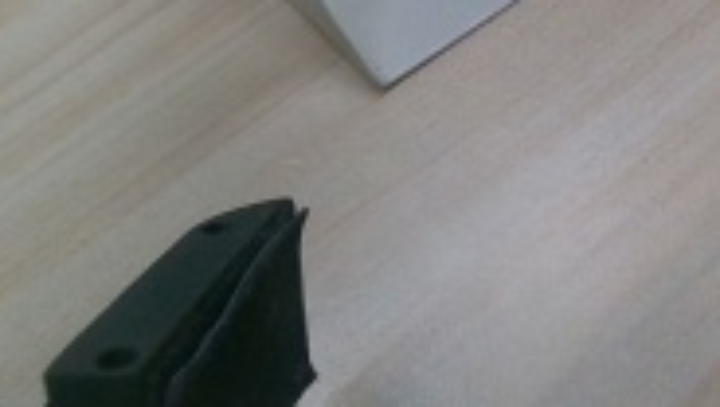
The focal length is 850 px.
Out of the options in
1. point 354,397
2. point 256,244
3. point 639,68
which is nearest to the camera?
point 256,244

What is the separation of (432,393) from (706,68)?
7.6 cm

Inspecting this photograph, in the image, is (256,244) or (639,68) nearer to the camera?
(256,244)

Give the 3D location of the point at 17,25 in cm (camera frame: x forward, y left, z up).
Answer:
(16.6, 6.0, 3.2)

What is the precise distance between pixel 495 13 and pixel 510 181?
0.04 m

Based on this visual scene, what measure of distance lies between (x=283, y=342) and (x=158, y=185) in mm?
61

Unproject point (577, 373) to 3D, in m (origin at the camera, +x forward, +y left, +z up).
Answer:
(0.123, -0.032, -0.025)

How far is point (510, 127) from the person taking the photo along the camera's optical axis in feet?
0.47

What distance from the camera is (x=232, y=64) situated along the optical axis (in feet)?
0.51

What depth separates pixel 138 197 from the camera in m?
0.15

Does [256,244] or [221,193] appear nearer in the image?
[256,244]

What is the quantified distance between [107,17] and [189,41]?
0.02 m

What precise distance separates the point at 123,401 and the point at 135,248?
0.08 m

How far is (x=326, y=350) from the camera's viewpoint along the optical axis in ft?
0.43

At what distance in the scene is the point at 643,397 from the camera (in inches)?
4.74

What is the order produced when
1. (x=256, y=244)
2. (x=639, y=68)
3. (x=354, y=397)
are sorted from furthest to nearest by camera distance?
(x=639, y=68) → (x=354, y=397) → (x=256, y=244)

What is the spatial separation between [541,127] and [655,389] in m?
0.05

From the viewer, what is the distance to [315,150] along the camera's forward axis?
147 mm

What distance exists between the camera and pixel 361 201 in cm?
14.1

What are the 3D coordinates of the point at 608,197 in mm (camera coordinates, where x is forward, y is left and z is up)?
(136, -41, 1)

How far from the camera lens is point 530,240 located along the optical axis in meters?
0.13

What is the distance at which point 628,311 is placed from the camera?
0.415 ft
